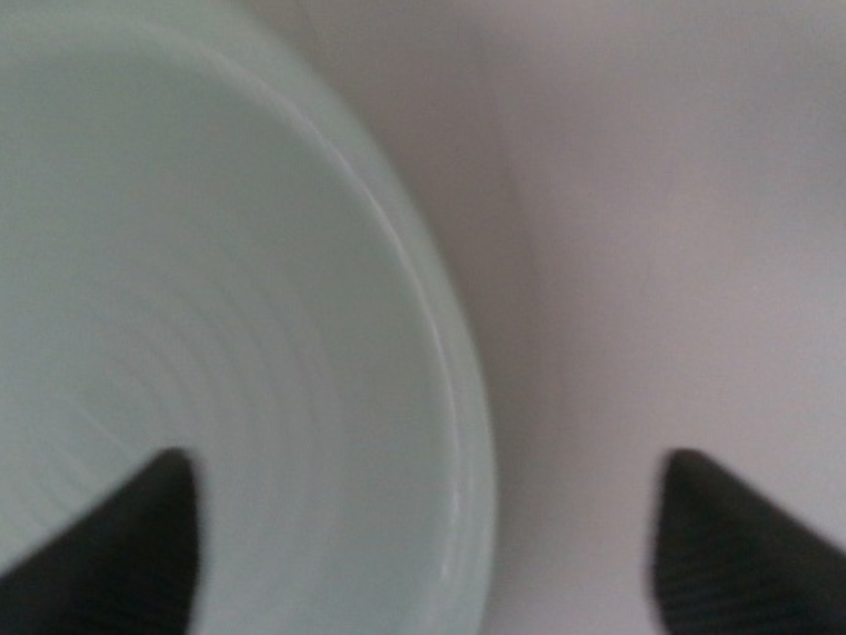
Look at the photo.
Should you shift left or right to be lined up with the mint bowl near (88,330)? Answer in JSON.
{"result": "left"}
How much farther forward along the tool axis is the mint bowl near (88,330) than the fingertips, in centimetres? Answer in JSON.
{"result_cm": 8.0}
